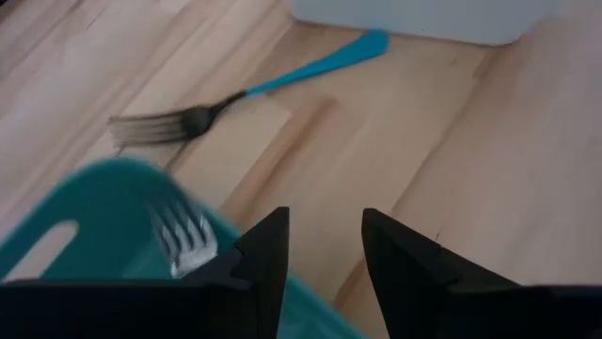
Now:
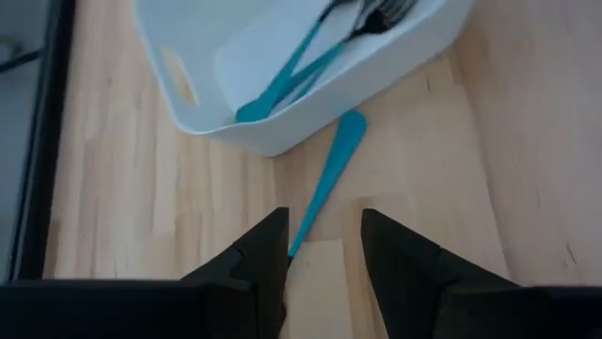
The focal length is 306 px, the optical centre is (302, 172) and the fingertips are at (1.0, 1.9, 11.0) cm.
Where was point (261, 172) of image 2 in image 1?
[280, 22]
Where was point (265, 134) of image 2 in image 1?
out of view
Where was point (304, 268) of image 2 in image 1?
[248, 111]
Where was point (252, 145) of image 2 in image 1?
out of view
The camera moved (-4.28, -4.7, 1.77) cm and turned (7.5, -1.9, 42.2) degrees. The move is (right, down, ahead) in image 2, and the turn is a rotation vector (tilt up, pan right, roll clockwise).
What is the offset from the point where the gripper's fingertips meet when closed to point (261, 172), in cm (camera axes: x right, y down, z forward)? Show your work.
In image 1: (280, 22)
Lens distortion: small
Without the rotation = (280, 22) rotated by (-7.5, 1.9, -42.2) degrees = (214, 113)
Disparity in y = 113 - 172 = -59 px
Pixels from centre = 113 - 172 = -59 px
Depth = (focal length * move down - pixels from centre * move ahead) / disparity = (306 * (-4.7) - (-59) * 1.77) / (-59) = (-1438.2 - (-104.43)) / (-59) = -1333.77 / (-59) = 22.6 cm
Right of the camera = (x - centre x) * depth / focal length = (261 - 302) * 22.6 / 306 = -3.0 cm
Down from the camera = (y - centre y) * depth / focal length = (172 - 172) * 22.6 / 306 = 0.0 cm
From the fingertips = (right, down, depth) - fingertips = (-3.0, 0.0, 22.6) - (1.0, 1.9, 11.0) = (-4.0, -1.9, 11.6) cm
Between the fingers? no
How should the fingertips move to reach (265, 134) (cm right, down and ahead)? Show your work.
In image 1: out of view, so can't triangulate
Depth by eye ~ 18.7 cm
Right of the camera = (x - centre x) * depth / focal length = (265 - 302) * 18.7 / 306 = -2.3 cm
Down from the camera = (y - centre y) * depth / focal length = (134 - 172) * 18.7 / 306 = -2.3 cm
From the fingertips = (right, down, depth) - fingertips = (-2.3, -2.3, 18.7) - (1.0, 1.9, 11.0) = (-3.3, -4.2, 7.7) cm
Between the fingers? no
